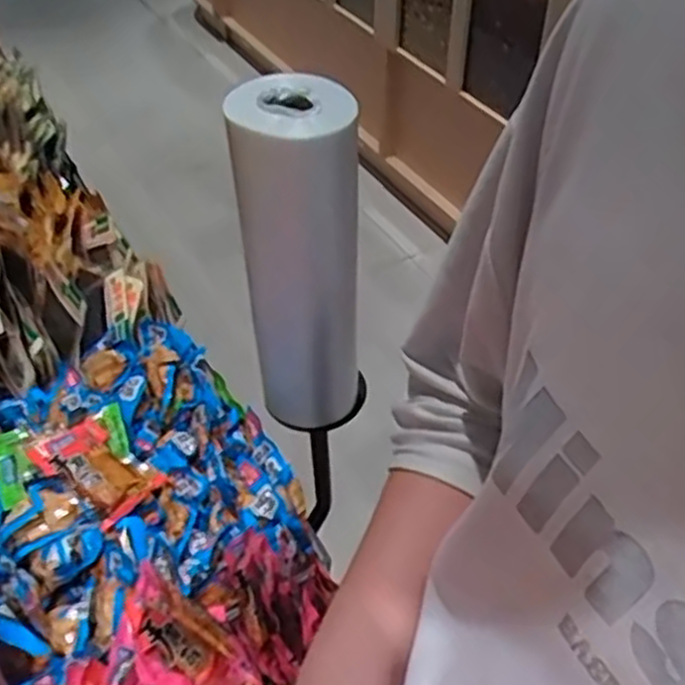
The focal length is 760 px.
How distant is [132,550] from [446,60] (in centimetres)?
182.3

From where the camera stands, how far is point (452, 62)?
6.807 ft

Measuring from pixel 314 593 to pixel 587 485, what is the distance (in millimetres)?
390

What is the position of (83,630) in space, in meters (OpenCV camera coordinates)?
(-0.197, 0.218, 0.579)

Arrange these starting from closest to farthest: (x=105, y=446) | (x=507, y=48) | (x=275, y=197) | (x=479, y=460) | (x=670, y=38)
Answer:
(x=670, y=38), (x=479, y=460), (x=275, y=197), (x=105, y=446), (x=507, y=48)

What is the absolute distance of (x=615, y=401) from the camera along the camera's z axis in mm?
242

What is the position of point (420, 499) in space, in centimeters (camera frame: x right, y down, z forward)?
(4.4, 8.9, 43.0)

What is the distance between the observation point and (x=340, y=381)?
67.6 centimetres

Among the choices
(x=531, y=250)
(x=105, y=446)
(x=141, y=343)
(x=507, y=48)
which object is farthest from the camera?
(x=507, y=48)

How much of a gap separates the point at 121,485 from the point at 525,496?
45.7cm

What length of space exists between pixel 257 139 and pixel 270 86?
0.163ft

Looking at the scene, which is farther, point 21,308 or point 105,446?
point 21,308

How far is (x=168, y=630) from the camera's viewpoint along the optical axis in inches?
21.05

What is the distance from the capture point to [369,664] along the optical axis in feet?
1.207

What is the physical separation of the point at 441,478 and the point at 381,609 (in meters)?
0.086

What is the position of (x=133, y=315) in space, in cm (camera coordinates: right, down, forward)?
(-21.6, -2.8, 78.1)

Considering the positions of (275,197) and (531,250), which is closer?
(531,250)

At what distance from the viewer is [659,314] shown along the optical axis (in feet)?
0.766

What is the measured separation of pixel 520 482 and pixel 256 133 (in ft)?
1.020

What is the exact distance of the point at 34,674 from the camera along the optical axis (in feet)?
1.801

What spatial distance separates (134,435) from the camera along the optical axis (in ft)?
2.317

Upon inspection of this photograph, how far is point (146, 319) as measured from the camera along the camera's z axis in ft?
2.594

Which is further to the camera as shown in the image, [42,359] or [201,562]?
[42,359]
